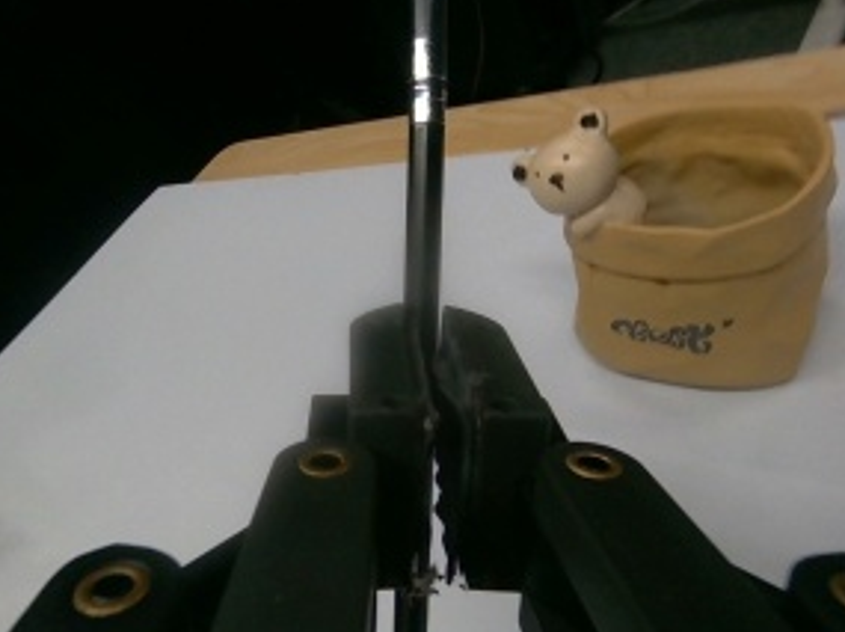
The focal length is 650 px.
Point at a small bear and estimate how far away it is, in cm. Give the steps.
Position in the image: (570, 176)
Opposite edges: (554, 138), (616, 221)
Apparent size = √((616 - 554)² + (221 - 138)²) = 104 px
Physical size ≈ 3.2 cm
Distance = focal length × physical size / apparent size = 650 × 3.2 / 104 = 20.0 cm
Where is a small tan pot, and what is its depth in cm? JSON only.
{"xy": [701, 280], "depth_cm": 19.1}
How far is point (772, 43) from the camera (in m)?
1.36
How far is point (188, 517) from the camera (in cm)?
30.9
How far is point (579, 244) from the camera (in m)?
0.21
